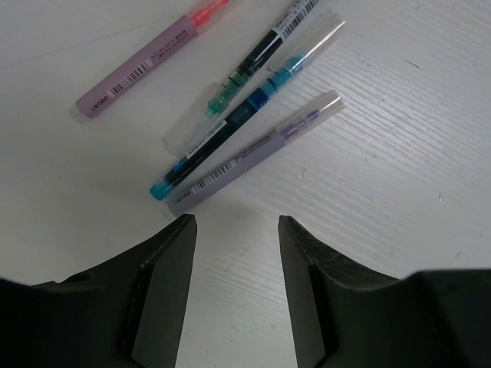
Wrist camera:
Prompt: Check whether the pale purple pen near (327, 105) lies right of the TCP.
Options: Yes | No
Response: Yes

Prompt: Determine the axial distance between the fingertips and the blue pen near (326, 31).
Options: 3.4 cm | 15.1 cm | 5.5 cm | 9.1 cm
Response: 9.1 cm

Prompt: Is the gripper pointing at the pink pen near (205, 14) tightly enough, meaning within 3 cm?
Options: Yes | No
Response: No

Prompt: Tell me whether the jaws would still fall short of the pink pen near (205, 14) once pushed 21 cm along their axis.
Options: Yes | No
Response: No

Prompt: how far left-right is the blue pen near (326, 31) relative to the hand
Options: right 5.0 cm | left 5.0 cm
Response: right 5.0 cm

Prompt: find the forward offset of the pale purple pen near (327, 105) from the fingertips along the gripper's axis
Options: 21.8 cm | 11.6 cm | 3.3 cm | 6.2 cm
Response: 6.2 cm

